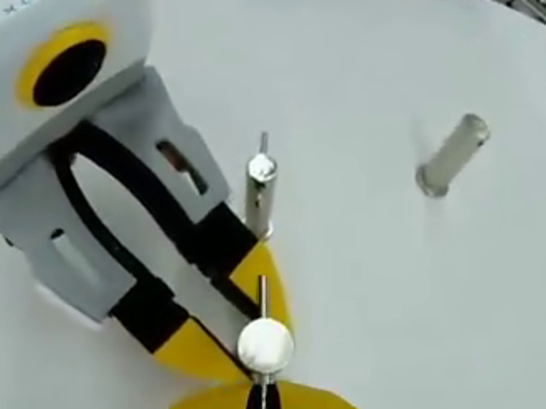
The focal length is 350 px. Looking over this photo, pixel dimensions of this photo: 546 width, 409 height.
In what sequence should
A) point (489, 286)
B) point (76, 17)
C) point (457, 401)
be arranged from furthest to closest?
point (489, 286) → point (457, 401) → point (76, 17)

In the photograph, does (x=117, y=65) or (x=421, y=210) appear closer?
(x=117, y=65)

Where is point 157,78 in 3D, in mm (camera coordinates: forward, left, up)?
(126, 44, 50)

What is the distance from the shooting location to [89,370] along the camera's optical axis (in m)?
0.153

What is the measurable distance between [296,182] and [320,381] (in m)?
0.120

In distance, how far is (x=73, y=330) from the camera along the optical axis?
16.2 cm

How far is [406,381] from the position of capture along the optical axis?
0.165 meters

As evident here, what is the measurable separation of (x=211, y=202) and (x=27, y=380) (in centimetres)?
15.2

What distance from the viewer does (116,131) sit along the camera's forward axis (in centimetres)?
11.5

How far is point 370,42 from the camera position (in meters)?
0.307

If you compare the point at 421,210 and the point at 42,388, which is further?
the point at 421,210

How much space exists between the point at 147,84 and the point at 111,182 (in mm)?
106

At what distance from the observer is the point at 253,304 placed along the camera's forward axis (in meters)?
0.135

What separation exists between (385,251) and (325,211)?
1.71 inches

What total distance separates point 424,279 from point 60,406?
22.4cm

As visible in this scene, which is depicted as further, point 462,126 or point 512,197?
point 512,197

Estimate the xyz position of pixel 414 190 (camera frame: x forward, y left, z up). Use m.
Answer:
(0.226, -0.097, 0.011)

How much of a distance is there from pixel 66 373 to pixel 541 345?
30.6cm

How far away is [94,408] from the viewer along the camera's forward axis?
5.63 inches

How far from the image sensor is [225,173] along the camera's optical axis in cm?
21.8

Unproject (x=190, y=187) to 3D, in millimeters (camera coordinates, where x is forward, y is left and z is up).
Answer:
(129, 31, 7)

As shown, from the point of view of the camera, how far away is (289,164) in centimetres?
22.6

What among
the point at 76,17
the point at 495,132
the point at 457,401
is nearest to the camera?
the point at 76,17
